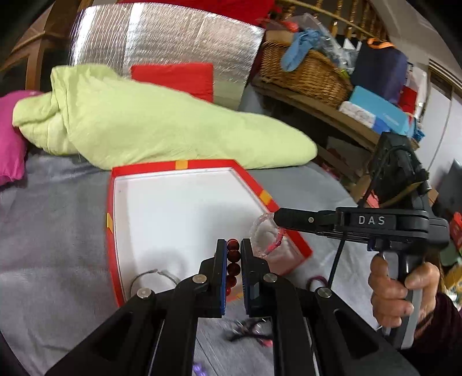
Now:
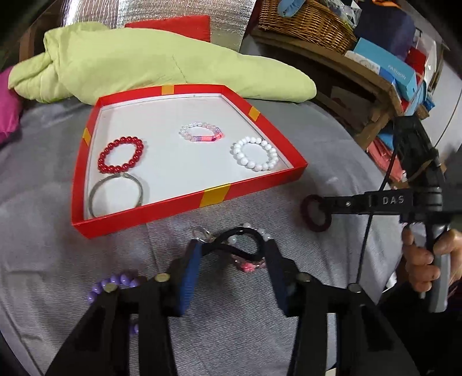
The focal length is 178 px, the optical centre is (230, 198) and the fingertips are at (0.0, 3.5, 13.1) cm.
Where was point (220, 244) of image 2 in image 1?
[248, 332]
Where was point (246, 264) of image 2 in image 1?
[267, 341]
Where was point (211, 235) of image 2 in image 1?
[241, 325]
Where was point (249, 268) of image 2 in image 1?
[269, 344]
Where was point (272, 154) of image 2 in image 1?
[283, 243]
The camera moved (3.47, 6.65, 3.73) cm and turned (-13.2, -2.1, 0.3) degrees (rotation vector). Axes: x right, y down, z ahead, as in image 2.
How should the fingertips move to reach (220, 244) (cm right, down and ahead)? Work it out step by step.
In image 1: (248, 332)
Lens distortion: too large to triangulate
Depth ≈ 14.0 cm
Right of the camera = (x - centre x) · depth / focal length = (220 - 230) · 14.0 / 178 = -0.8 cm
Down from the camera = (y - centre y) · depth / focal length = (244 - 198) · 14.0 / 178 = 3.6 cm
From the fingertips = (right, down, depth) - fingertips = (-0.8, 3.6, 14.0) - (0.0, 3.5, 13.1) = (-0.8, 0.1, 0.9) cm
Between the fingers? maybe
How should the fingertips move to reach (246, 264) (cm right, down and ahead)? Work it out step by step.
In image 1: (267, 341)
Lens distortion: too large to triangulate
Depth ≈ 14.1 cm
Right of the camera ≈ 1.3 cm
Down from the camera ≈ 5.5 cm
From the fingertips = (right, down, depth) - fingertips = (1.3, 5.5, 14.1) - (0.0, 3.5, 13.1) = (1.3, 2.0, 1.0) cm
Between the fingers? no
